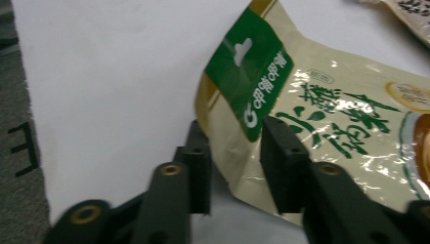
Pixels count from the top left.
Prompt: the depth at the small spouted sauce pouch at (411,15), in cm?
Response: 16.6 centimetres.

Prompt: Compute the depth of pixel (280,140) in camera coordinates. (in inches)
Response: 3.2 inches.

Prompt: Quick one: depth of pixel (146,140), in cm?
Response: 12.6 centimetres.

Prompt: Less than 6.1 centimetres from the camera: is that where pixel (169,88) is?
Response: No.

